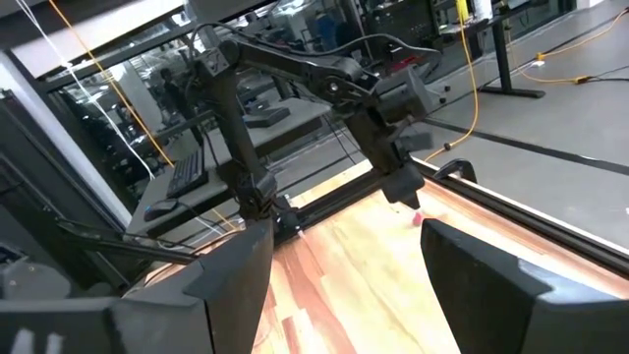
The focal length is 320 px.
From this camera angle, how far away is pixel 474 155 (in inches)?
94.62

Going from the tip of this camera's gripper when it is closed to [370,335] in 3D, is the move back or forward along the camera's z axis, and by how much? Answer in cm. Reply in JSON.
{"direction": "forward", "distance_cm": 33.3}

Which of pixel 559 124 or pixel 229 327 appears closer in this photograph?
pixel 229 327

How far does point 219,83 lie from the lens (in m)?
0.558

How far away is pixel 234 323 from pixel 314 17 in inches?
153.22

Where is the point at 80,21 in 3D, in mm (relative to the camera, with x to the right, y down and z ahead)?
(-2280, -1467, 2972)

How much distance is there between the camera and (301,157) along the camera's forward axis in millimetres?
3680

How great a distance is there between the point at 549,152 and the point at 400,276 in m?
2.110

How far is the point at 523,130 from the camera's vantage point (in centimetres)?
245.1

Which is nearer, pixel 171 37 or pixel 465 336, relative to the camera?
pixel 465 336

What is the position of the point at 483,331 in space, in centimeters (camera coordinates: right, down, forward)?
(3.7, 3.6, 7.2)

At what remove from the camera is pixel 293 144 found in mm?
3727

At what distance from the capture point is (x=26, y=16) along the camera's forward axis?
281.2 centimetres

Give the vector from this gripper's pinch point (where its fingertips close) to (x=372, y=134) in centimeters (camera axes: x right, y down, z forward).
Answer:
(7.5, -8.8, 41.8)

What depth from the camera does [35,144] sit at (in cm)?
266.4

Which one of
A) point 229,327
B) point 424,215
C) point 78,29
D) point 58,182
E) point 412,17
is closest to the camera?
point 229,327

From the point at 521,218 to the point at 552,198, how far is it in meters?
1.538

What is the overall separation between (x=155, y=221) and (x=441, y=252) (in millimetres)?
1065

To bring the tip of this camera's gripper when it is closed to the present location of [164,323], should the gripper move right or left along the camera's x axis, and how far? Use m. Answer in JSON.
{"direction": "left", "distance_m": 0.033}

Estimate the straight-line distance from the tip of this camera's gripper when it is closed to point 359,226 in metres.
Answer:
0.578

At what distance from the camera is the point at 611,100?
2.315 metres

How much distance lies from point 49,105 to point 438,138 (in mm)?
3679

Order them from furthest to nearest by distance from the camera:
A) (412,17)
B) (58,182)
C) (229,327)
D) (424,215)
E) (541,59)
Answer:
1. (541,59)
2. (58,182)
3. (412,17)
4. (424,215)
5. (229,327)

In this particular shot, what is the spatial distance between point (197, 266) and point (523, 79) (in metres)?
3.965

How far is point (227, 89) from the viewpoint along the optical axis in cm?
57.2

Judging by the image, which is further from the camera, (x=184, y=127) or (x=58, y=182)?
(x=184, y=127)

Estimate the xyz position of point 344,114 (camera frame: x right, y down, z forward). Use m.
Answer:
(0.038, -0.102, 0.526)
